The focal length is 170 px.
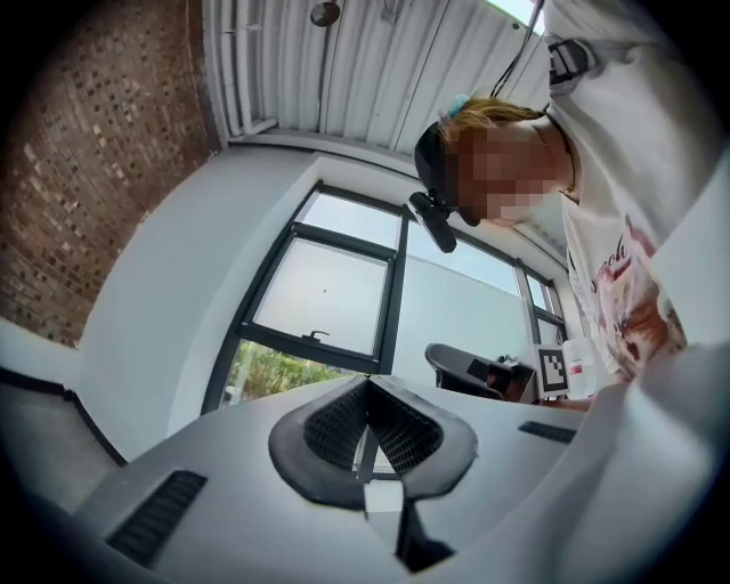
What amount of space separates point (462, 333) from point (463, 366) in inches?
51.60

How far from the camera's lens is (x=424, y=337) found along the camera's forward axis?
118.6 centimetres

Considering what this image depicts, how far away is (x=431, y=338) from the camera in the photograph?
1197 millimetres

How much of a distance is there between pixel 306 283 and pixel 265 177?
91.6 centimetres

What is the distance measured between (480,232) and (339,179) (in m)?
1.676

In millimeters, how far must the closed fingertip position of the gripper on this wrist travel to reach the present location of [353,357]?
931

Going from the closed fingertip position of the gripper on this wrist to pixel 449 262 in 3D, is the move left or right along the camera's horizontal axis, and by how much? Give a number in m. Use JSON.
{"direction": "right", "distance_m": 0.784}

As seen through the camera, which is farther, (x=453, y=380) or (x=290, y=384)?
(x=290, y=384)

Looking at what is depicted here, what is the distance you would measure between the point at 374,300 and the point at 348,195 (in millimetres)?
1166

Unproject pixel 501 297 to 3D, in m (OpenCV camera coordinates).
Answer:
(1.433, 0.061, 1.599)

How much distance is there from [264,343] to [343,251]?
0.861 meters

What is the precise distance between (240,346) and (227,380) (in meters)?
0.224

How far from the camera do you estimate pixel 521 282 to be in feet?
5.868

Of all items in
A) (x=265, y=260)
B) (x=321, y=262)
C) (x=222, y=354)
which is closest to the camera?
(x=222, y=354)

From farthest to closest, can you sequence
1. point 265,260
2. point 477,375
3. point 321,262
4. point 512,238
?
point 512,238 → point 321,262 → point 265,260 → point 477,375

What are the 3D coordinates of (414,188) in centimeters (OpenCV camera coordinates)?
(44.3, -100.2, 150.0)

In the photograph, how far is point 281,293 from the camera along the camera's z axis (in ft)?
3.473

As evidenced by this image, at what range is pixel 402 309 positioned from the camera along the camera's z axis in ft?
4.039

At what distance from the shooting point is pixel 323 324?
1.042 metres

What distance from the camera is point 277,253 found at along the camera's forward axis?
111.9 centimetres

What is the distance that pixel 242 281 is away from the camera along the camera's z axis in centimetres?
85.4

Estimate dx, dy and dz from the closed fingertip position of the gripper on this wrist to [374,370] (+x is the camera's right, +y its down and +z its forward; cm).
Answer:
(2.6, 41.6, 86.2)

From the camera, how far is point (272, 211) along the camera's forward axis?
946 mm

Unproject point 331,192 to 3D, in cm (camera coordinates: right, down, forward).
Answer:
(-38.7, -102.4, 160.5)

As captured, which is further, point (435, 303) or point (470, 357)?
point (435, 303)

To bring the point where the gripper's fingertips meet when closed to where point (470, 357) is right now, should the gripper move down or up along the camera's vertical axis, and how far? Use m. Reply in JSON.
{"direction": "down", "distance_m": 0.025}
